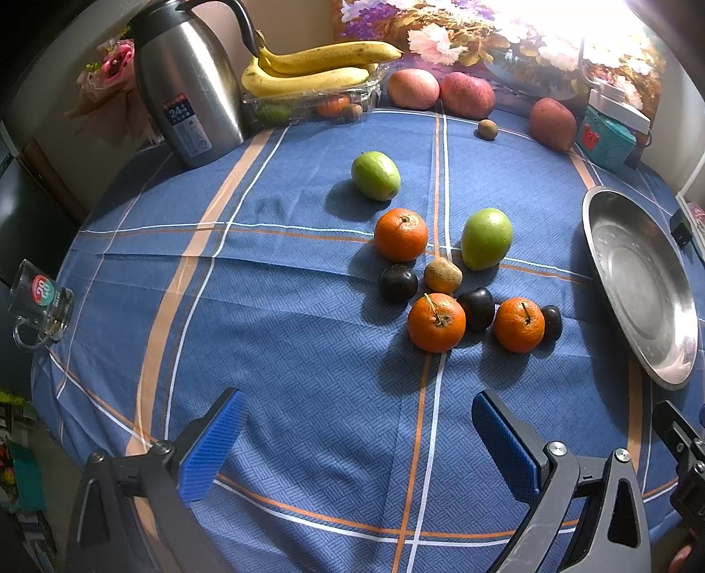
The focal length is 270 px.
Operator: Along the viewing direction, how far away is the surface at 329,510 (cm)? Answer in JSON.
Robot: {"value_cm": 13.5}
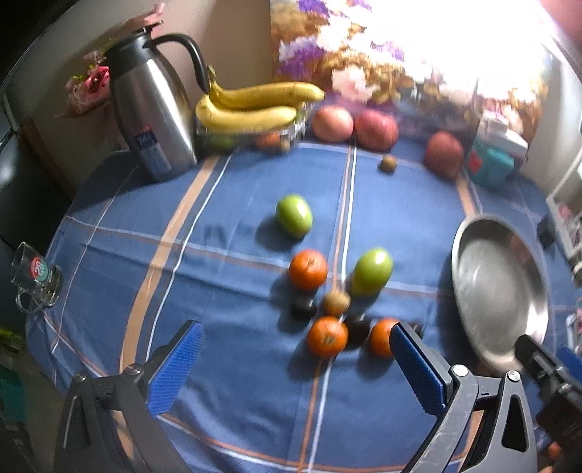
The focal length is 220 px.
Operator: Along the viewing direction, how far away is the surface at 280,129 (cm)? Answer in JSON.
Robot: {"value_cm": 28.5}
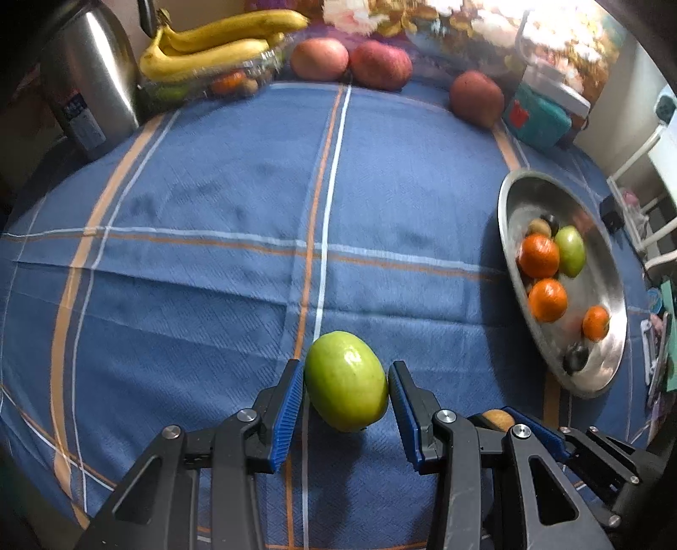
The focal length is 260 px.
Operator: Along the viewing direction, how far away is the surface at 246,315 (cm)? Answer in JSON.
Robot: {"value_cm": 16.1}
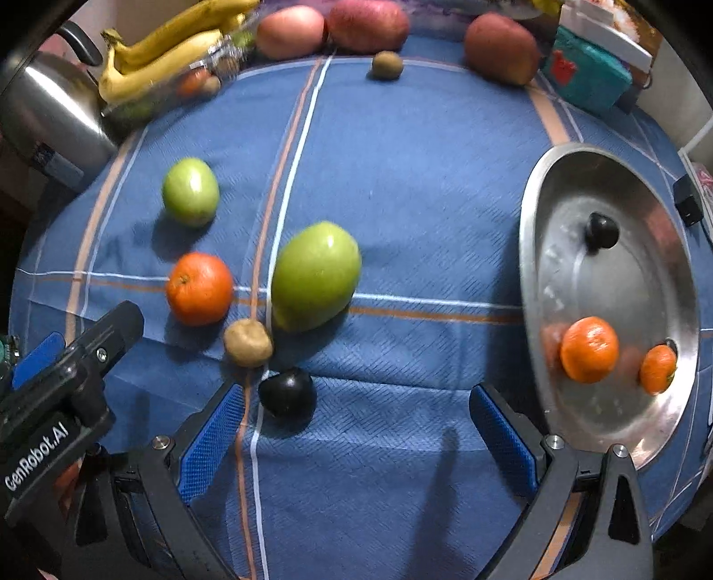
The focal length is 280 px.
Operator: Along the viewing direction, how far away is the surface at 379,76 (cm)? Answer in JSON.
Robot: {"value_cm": 16.7}
